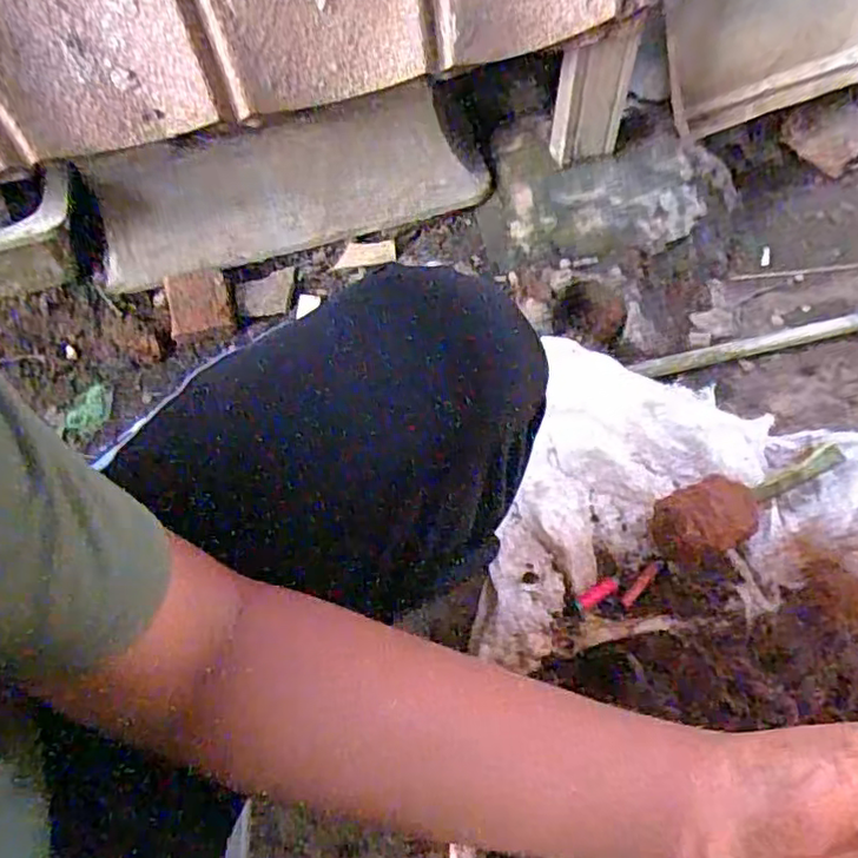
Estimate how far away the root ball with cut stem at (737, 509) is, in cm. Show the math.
Edge pixels: (652, 542), (844, 459)
True size ≈ 22.6 cm
Size in pixels = √((844 − 652)² + (542 − 459)²) = 209 px
Focal length ≈ 700 px
Distance = focal length × true size ÷ size in pixels = 700 × 22.6 ÷ 209 = 75.7 cm
